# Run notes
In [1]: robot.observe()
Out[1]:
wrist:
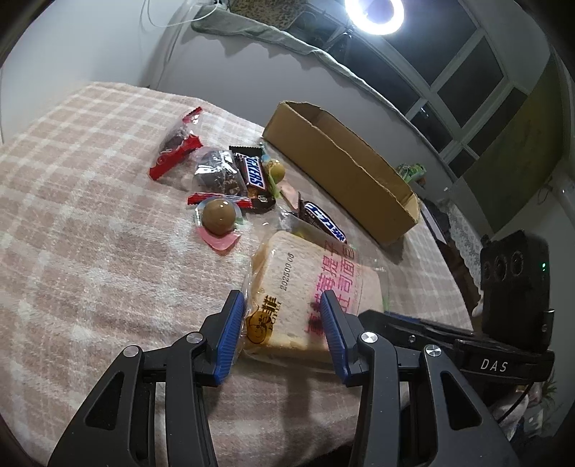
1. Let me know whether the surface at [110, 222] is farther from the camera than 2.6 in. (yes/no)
Yes
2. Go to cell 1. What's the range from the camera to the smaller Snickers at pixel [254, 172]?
8.2 in
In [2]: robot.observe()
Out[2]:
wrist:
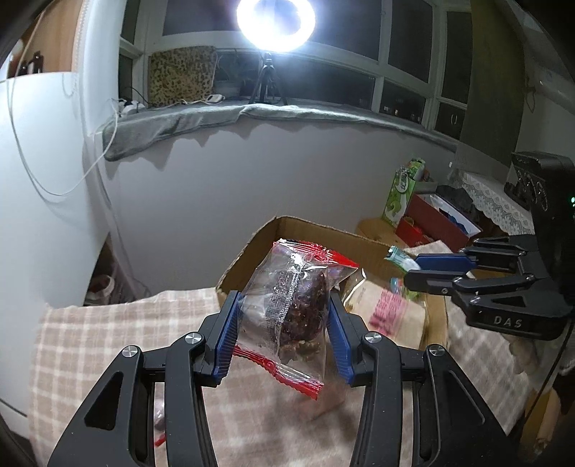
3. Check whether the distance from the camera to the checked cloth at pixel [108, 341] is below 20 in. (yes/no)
Yes
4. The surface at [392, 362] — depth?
2.4 in
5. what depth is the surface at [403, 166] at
32.0 in
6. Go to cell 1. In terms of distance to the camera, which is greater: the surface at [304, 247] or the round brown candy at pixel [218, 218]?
The round brown candy at pixel [218, 218]
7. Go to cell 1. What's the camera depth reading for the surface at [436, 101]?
49.5 in
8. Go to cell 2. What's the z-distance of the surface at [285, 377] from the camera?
3.9 in
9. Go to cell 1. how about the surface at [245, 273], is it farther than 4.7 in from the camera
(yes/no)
Yes
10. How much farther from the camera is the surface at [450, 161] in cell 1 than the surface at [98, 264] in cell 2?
45.6 in
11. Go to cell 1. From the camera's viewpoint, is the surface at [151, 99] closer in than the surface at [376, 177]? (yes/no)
Yes
